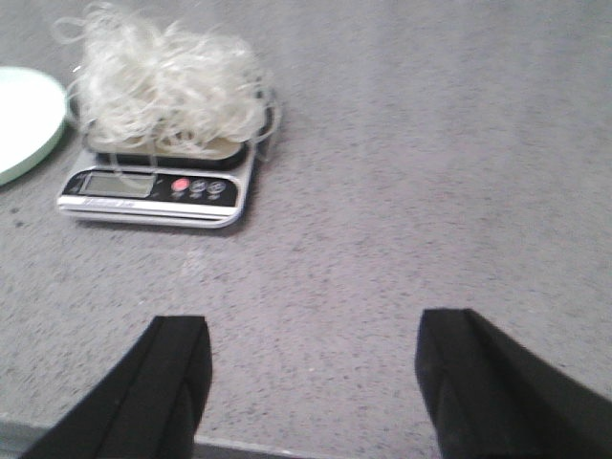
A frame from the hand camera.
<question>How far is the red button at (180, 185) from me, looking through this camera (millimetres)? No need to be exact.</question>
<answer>Approx. 382 mm</answer>
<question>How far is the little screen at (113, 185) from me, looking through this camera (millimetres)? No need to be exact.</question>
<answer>Approx. 383 mm</answer>
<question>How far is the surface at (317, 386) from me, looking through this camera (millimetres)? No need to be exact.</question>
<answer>Approx. 296 mm</answer>
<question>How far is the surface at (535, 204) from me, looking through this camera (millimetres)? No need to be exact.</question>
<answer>Approx. 395 mm</answer>
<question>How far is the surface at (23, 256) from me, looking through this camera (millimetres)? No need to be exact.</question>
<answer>Approx. 364 mm</answer>
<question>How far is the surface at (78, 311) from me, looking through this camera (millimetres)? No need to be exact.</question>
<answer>Approx. 333 mm</answer>
